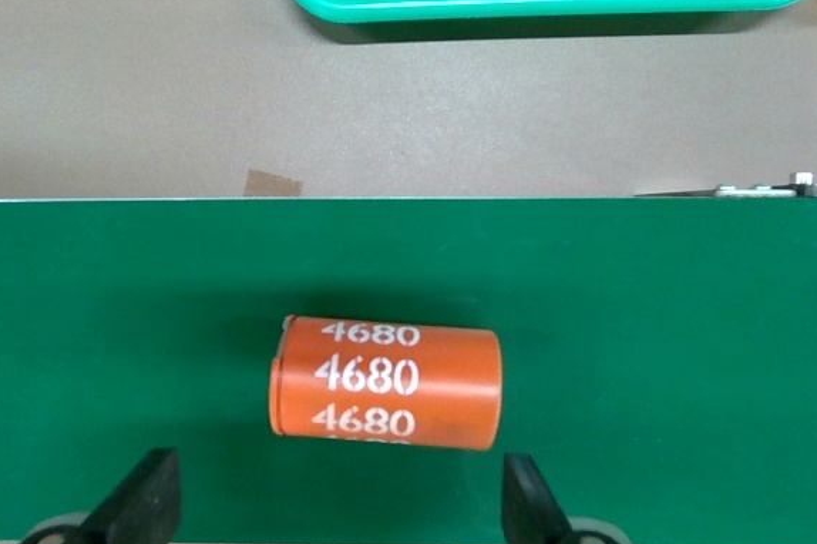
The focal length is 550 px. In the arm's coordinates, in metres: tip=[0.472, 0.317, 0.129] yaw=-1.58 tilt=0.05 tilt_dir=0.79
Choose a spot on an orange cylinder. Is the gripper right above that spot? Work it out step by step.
Orange cylinder: pixel (389, 383)
Spot straight below the gripper: (350, 446)
Offset right in the image ≈ 0.014 m
Offset up in the image ≈ 0.022 m
Image right, in the arm's axes = (cos(yaw), sin(yaw)) = (cos(-1.58), sin(-1.58)) = (-0.009, -1.000)
Image up, in the arm's axes = (-sin(yaw), cos(yaw)) = (1.000, -0.009)
Move = offset right × image right + offset up × image up = 0.014 × (-0.009, -1.000) + 0.022 × (1.000, -0.009) = (0.022, -0.014) m
New position = tip + move = (0.472, 0.317) + (0.022, -0.014) = (0.494, 0.303) m
Distance to move = √(0.022² + (-0.014)²) = 0.026 m
Lined up (within 0.02 m)? 0.026 ≥ 0.02, so no
